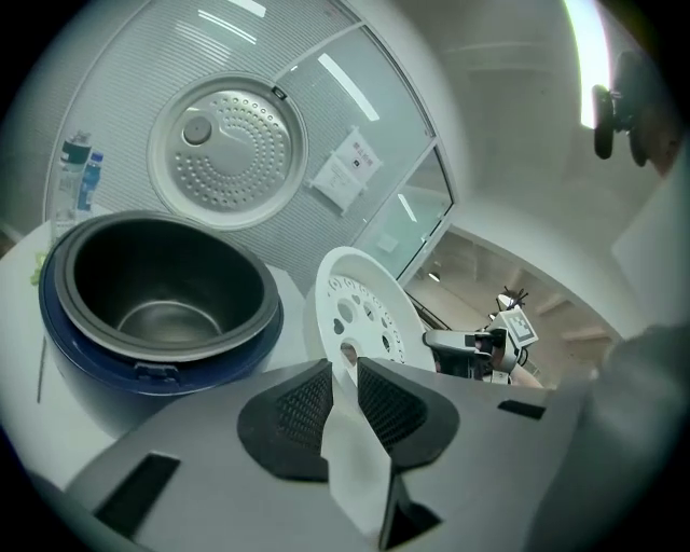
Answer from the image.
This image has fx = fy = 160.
(1) Okay, the spot at pixel x=341, y=289 versus the spot at pixel x=360, y=206: which one's closer to the camera? Format: JSON
Solution: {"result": "spot at pixel x=341, y=289"}
(2) The spot at pixel x=389, y=140 is how far from the camera, in centimeters? Format: JSON
Solution: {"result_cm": 95.9}
(3) Relative to the camera, is the spot at pixel x=427, y=208 farther off than the spot at pixel x=301, y=159? Format: JSON
Solution: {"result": true}
(4) Between the spot at pixel x=341, y=289 and the spot at pixel x=457, y=226, what's the distance, in centimeters? Format: JSON
Solution: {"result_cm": 225.1}
(5) Camera-to-spot at pixel x=461, y=191 range, in centimeters? Format: JSON
Solution: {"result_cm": 161.7}
(6) Estimate depth: the spot at pixel x=457, y=226. Give it in centimeters. Format: JSON
Solution: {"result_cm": 178.2}
